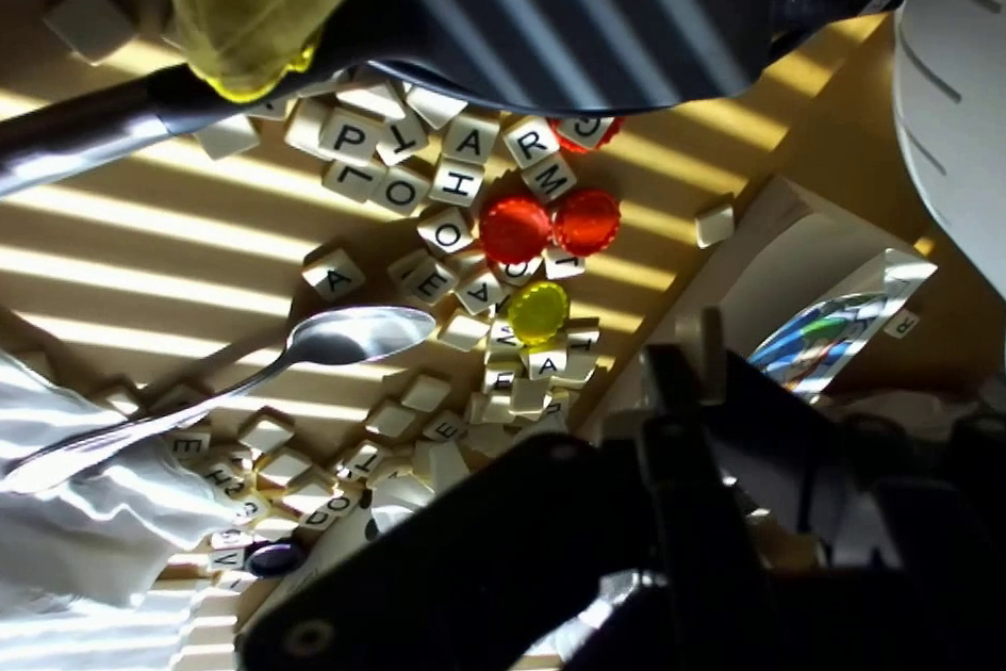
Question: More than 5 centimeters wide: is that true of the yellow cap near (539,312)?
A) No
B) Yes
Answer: A)

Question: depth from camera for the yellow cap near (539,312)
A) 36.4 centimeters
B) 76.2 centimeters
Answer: A)

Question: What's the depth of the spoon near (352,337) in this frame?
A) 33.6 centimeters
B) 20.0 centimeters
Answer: A)

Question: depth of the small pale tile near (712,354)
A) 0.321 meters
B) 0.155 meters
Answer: B)

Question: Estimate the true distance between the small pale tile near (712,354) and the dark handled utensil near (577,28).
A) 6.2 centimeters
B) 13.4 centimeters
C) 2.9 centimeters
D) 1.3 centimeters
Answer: B)

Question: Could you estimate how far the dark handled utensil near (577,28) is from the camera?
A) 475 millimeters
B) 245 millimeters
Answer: B)

